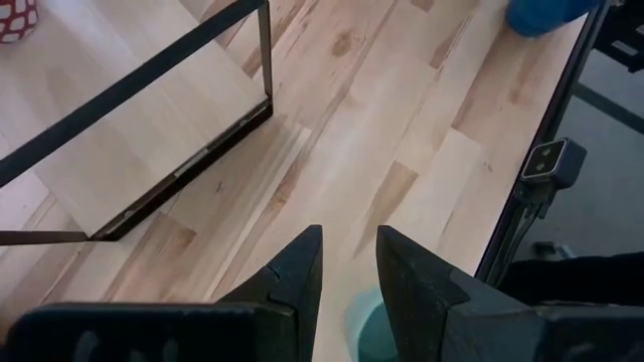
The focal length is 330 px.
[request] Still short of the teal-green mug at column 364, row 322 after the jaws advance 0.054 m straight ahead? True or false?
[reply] True
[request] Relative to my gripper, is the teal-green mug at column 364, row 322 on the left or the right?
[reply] Should be right.
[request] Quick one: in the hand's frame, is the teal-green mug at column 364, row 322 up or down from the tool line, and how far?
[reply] The gripper should go 0.120 m down.
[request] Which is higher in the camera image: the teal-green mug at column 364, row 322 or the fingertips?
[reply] In the camera image, the fingertips appear higher than the teal-green mug at column 364, row 322.
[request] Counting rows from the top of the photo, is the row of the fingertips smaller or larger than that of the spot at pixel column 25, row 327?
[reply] The row number is smaller for the fingertips.
